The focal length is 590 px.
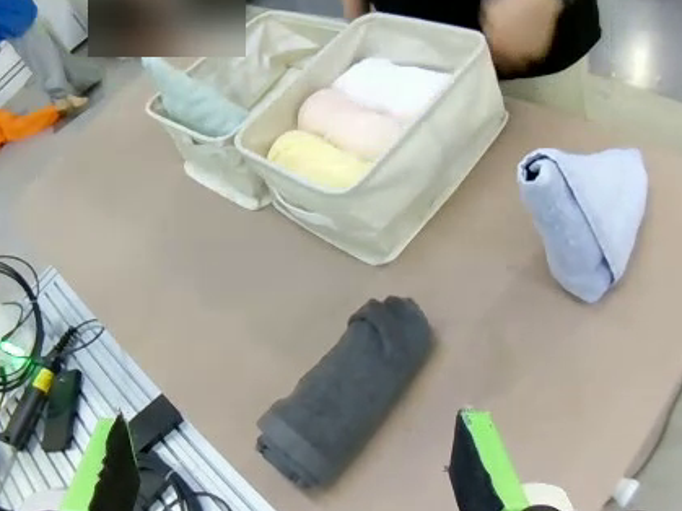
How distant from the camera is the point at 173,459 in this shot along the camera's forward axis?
0.807 meters

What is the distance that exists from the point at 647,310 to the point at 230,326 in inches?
19.08

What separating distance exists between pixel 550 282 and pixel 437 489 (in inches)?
9.66

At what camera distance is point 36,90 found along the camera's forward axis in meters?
3.706

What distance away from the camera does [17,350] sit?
3.298ft

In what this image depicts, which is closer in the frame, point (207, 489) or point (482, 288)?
point (482, 288)

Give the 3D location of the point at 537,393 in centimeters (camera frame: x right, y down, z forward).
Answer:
(19.2, 13.3, 54.4)

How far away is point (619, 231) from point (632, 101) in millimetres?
1587

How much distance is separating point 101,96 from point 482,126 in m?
3.127

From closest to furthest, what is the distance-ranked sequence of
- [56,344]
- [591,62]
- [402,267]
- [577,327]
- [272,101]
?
[577,327]
[402,267]
[272,101]
[56,344]
[591,62]

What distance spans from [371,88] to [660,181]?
1.260ft

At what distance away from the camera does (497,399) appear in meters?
0.555

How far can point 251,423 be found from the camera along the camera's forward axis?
24.88 inches

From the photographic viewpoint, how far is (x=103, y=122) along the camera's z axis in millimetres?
1165

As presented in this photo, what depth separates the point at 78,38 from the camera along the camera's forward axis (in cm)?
395.2

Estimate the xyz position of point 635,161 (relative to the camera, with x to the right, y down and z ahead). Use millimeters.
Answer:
(333, -104, 606)

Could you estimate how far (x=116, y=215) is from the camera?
3.123 ft

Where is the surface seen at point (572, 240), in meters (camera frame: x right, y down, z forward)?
(0.210, -0.014, 0.510)

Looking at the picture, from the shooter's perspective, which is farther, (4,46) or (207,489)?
(4,46)

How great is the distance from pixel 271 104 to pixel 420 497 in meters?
0.503

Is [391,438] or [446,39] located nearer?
[391,438]

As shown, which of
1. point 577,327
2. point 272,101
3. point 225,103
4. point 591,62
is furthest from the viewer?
point 591,62

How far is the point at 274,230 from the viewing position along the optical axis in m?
0.792
